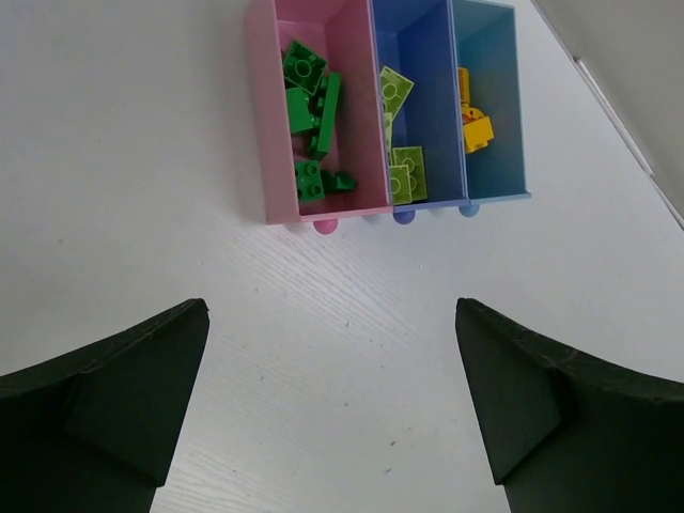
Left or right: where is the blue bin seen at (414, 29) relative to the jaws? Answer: Pretty sure it's right.
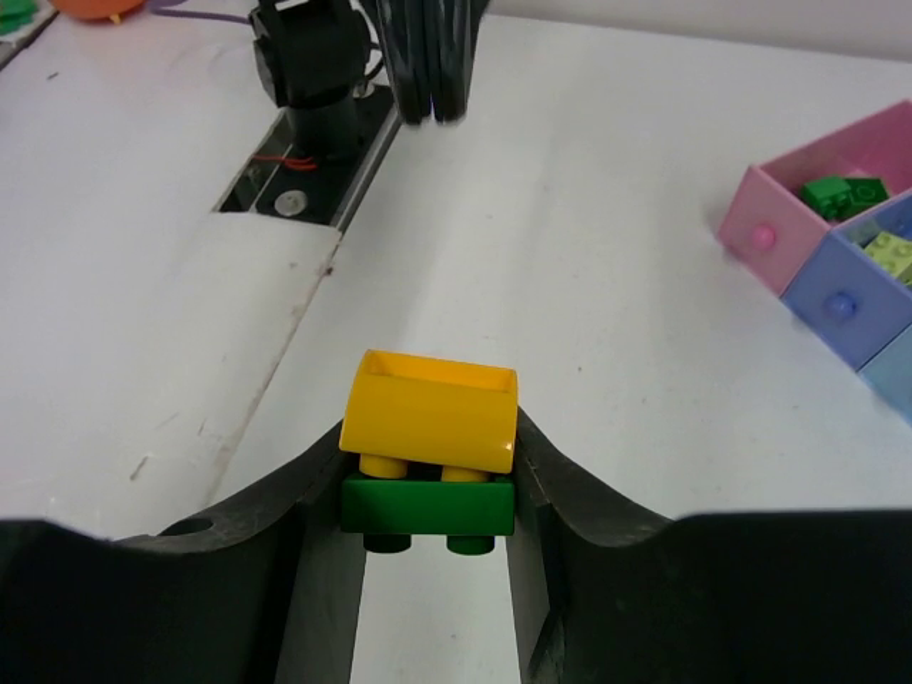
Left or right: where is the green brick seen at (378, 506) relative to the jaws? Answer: Pretty sure it's left.
